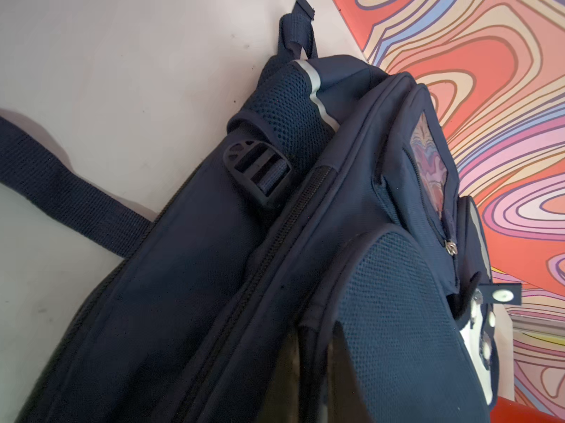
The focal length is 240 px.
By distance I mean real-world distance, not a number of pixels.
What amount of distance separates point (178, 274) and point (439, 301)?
0.157 meters

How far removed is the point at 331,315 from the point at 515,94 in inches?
17.87

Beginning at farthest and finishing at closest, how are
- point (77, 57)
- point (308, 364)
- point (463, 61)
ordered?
point (463, 61)
point (77, 57)
point (308, 364)

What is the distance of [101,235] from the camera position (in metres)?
0.141

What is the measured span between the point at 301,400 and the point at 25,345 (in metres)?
0.139

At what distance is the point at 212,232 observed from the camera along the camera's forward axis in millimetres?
136

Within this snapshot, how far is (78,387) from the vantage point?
0.348 feet

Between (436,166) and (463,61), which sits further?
(463,61)

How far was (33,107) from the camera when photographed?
13.5 cm

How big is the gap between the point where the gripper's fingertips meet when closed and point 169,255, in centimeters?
7.6

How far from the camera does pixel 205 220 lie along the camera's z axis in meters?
0.135

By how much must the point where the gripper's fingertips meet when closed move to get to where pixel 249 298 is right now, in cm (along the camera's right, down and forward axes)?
(-2.0, -1.7, 0.0)

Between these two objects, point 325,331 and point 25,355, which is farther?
point 25,355

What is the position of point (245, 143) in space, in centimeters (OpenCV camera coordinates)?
(-2.1, -3.7, 14.1)

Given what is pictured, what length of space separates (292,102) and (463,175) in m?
0.464

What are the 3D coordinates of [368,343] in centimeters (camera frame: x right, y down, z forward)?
(3.9, 5.6, 10.5)

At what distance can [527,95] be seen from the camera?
1.048 ft

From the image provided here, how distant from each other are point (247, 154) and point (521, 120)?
0.457 metres

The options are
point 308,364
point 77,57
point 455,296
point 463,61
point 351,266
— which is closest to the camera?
point 308,364

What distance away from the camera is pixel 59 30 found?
0.476 feet

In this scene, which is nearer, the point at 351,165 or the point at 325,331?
the point at 325,331

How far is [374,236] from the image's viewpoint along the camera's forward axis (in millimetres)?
114

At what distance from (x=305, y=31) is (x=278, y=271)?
0.249 metres

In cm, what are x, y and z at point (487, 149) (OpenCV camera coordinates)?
(36.8, -10.4, 39.7)

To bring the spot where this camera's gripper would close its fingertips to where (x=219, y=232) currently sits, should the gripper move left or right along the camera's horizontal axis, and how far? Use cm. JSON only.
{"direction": "left", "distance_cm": 4.2}

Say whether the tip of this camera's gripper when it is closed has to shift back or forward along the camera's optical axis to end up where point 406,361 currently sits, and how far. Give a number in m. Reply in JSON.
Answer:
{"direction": "forward", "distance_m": 0.027}

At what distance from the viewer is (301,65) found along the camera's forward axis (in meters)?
0.160
